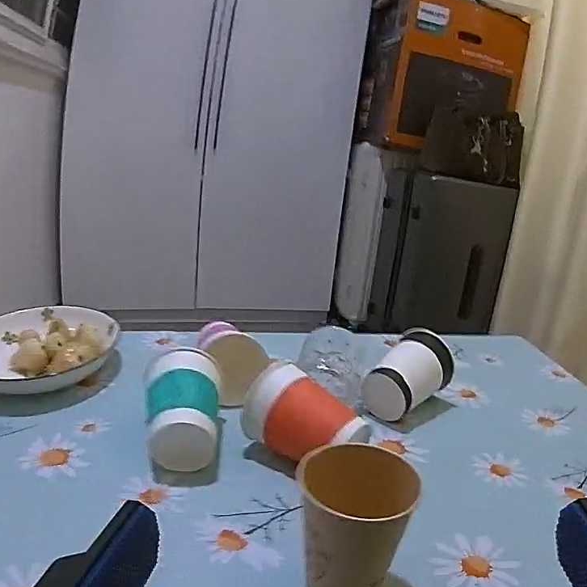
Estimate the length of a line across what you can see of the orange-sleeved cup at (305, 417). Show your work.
Physical size ≈ 6.5 cm
Endpoints: (278, 453), (326, 390)
Apparent size = √((326 − 278)² + (453 − 390)²) = 79 px
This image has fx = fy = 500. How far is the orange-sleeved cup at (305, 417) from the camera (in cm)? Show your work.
Distance from the camera = focal length × physical size ÷ apparent size = 500 × 6.5 ÷ 79 = 41.1 cm
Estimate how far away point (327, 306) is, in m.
1.876
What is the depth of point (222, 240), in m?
1.646
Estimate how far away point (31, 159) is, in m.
1.139
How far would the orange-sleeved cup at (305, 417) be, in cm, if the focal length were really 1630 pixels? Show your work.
Distance from the camera = focal length × physical size ÷ apparent size = 1630 × 6.5 ÷ 79 = 134.1 cm
